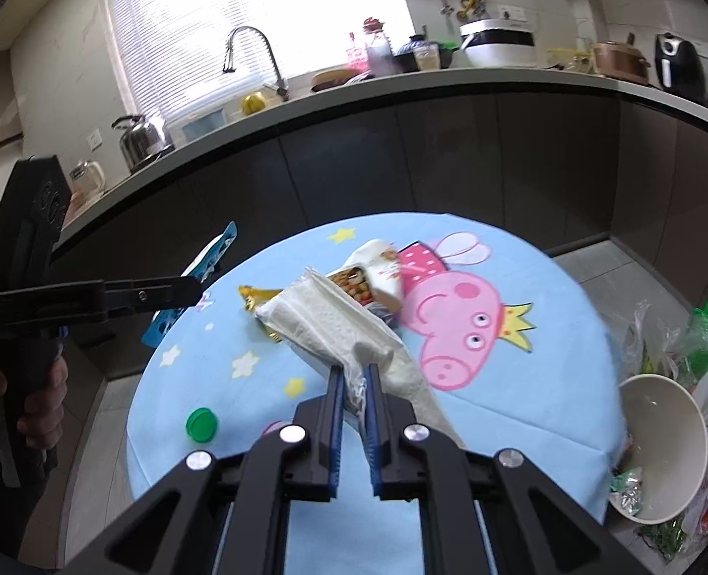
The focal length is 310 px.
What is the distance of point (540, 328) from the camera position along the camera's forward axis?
0.252 meters

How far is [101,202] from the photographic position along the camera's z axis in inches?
29.10

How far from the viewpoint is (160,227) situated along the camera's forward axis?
0.849 m

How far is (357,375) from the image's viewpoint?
115 mm

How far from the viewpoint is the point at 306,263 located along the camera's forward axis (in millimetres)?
456

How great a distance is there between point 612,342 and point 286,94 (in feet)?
4.281

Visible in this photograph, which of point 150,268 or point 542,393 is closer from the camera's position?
point 542,393

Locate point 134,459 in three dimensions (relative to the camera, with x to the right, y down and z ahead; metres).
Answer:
(-0.246, 0.188, 0.232)

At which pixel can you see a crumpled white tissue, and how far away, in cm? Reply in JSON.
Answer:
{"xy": [329, 325], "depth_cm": 12.8}

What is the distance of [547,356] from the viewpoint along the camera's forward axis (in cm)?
22.6

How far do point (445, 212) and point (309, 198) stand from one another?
447mm

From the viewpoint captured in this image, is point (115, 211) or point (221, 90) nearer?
point (115, 211)

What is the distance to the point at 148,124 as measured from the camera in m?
0.911

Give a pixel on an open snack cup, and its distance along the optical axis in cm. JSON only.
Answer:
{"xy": [371, 280], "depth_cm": 30.9}

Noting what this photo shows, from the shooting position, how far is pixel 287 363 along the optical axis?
12.06 inches

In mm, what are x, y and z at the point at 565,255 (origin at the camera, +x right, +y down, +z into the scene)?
(961, -155, 1141)

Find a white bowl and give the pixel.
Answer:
[662,444]

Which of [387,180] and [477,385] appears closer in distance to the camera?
[477,385]

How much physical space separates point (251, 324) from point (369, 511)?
10.61 inches

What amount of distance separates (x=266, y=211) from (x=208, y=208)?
0.611 feet
